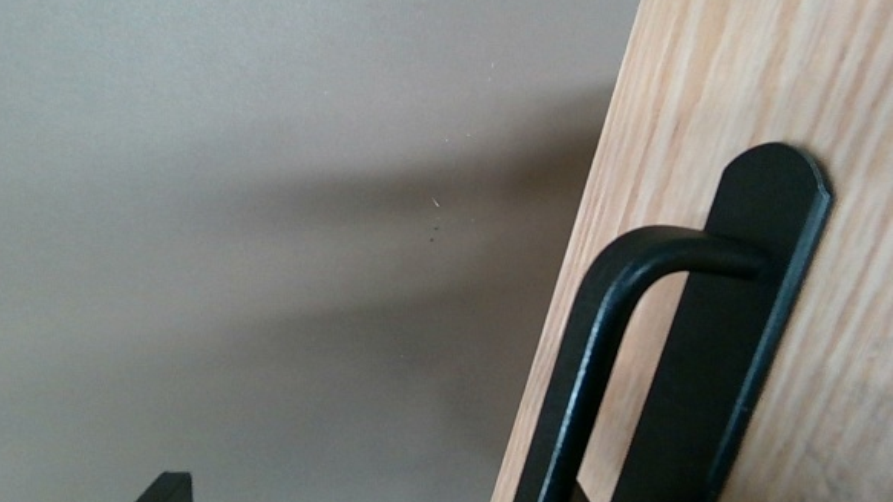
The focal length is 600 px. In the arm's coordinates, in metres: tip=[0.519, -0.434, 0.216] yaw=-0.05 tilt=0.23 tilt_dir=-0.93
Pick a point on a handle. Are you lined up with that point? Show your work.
Handle: at (587, 395)
Spot straight below the gripper: (332, 233)
Error right in the picture ≈ 0.044 m
Error up in the picture ≈ 0.038 m, ignoring height (the point only appears below the landing spot because of the viewpoint)
Picture right, in the arm's axes = (cos(yaw), sin(yaw)) = (cos(-0.05), sin(-0.05)) = (0.999, -0.050)
Picture up, in the arm's axes = (-sin(yaw), cos(yaw)) = (0.050, 0.999)
Move = error right · picture right + error up · picture up = 0.044 · (0.999, -0.050) + 0.038 · (0.050, 0.999) = (0.046, 0.036) m
New position = tip + move = (0.519, -0.434) + (0.046, 0.036) = (0.565, -0.398) m
Length of the move = √(0.046² + 0.036²) = 0.058 m
Lined up (within 0.02 m)? 0.058 ≥ 0.02, so no
